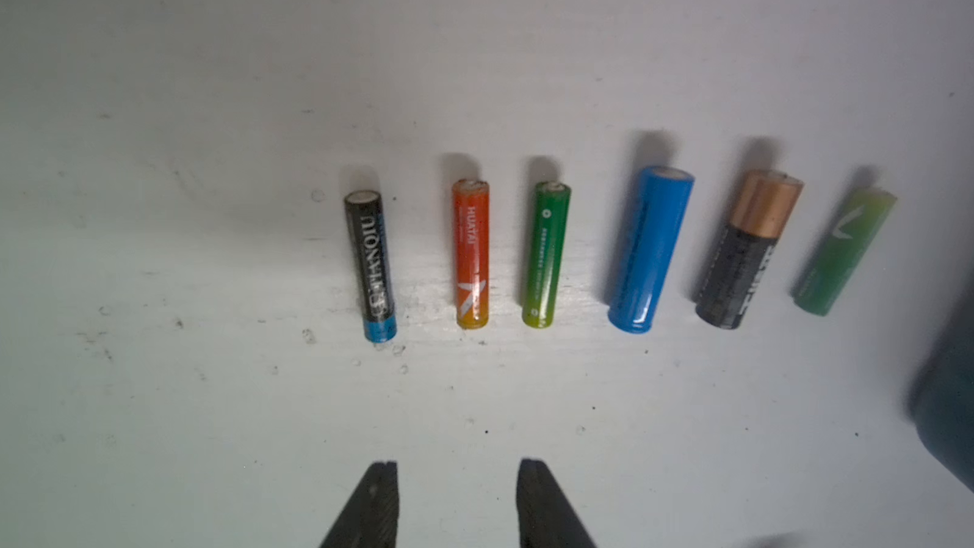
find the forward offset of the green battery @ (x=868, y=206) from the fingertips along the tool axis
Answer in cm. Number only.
6.0
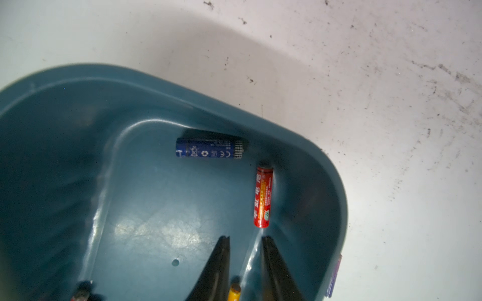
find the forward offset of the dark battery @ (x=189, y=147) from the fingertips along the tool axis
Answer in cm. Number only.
4.6
